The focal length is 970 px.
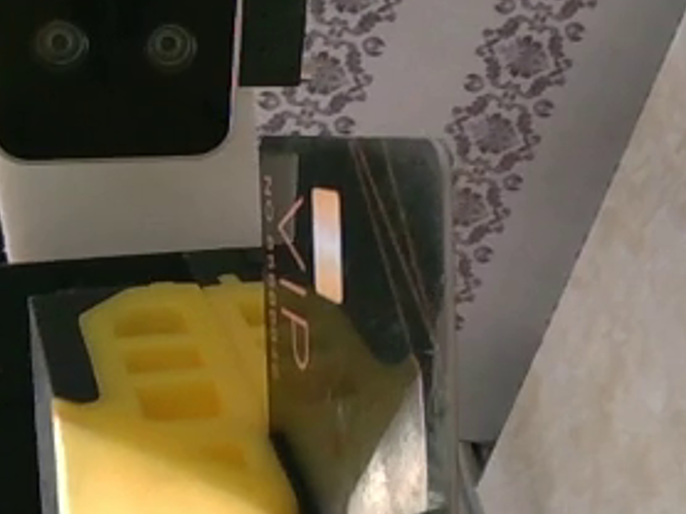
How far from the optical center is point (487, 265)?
0.736m

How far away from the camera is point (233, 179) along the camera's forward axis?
0.193 metres

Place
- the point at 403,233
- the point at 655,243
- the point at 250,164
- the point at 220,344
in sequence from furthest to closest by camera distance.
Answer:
the point at 655,243 > the point at 250,164 > the point at 220,344 > the point at 403,233

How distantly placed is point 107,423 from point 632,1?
630 mm

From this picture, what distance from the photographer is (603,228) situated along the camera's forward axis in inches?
25.13

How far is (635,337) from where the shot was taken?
0.552 meters

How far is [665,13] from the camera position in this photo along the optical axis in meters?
0.675

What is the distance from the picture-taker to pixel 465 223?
0.723 meters

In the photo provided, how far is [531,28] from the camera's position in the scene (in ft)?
2.215

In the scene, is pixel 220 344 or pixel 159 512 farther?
pixel 220 344

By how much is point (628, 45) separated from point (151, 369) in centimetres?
61.3

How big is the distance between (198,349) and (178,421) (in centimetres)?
1.9

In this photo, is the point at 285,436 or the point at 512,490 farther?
the point at 512,490

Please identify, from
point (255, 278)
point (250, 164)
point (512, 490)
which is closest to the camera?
point (255, 278)

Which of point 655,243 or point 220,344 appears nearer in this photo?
point 220,344

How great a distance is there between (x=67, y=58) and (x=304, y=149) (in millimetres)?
86

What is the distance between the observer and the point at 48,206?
18.4 cm

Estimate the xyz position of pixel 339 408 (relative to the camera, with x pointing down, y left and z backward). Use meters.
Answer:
(0.015, 0.000, -0.100)

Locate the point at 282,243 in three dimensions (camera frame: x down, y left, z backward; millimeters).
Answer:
(-2, 7, -111)

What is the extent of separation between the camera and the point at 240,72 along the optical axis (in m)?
0.184

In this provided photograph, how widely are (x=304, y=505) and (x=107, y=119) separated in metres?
0.094

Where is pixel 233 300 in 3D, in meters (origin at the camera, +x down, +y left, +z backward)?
(0.007, 0.017, -0.159)

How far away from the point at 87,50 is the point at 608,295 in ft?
1.584
